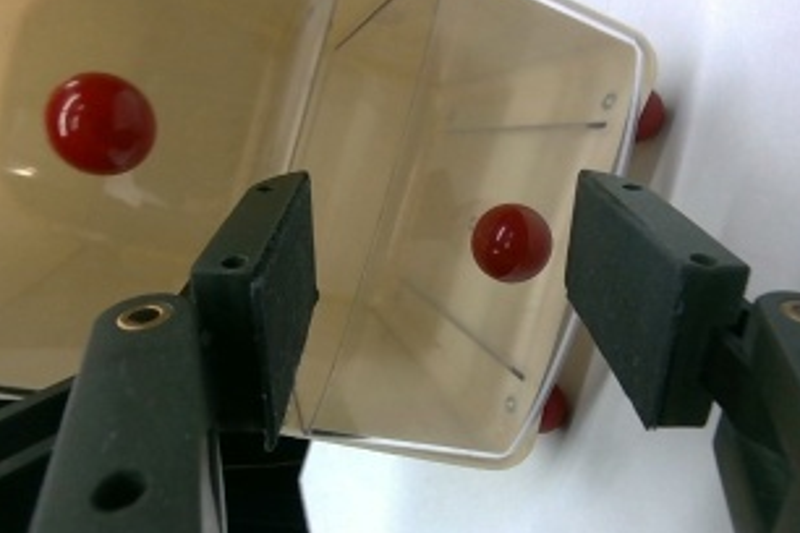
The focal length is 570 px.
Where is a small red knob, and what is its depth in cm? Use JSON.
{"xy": [511, 241], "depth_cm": 12.1}
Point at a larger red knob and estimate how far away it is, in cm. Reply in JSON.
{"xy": [100, 124], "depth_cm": 9.2}
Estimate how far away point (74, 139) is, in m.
0.091
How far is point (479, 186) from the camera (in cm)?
23.2
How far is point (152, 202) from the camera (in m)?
0.263
